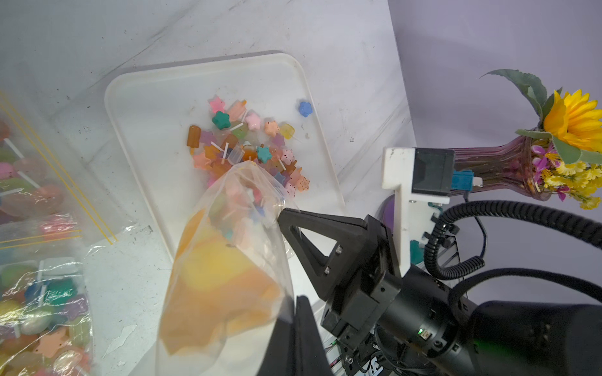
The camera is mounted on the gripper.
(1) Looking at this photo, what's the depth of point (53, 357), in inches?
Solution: 8.1 in.
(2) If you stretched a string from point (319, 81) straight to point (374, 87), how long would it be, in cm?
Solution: They're about 14.0 cm apart.
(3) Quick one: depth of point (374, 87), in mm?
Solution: Its depth is about 453 mm.
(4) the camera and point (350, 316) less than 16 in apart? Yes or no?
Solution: yes
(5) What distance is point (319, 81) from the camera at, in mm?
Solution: Maybe 385 mm.
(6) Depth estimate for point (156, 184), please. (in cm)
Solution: Close to 26.1 cm.
